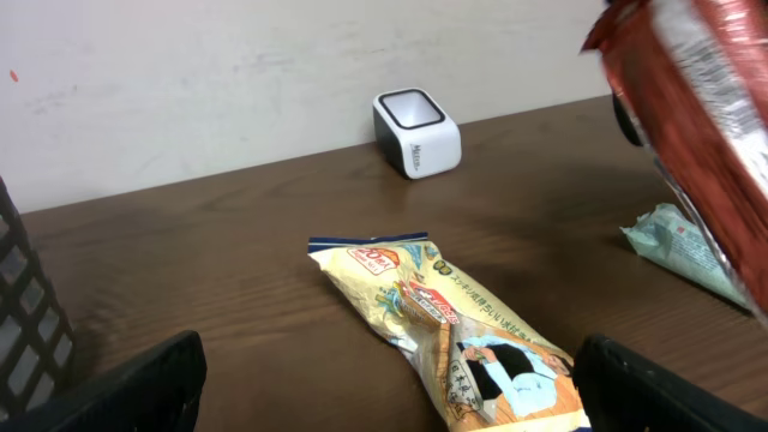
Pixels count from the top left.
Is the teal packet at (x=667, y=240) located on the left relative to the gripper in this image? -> No
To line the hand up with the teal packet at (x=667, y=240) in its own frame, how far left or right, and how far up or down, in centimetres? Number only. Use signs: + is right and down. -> (24.4, 9.4)
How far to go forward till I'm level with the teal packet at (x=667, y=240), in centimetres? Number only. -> 22.1
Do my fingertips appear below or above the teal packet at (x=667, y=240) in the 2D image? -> Below
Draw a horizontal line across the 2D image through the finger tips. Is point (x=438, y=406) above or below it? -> Below
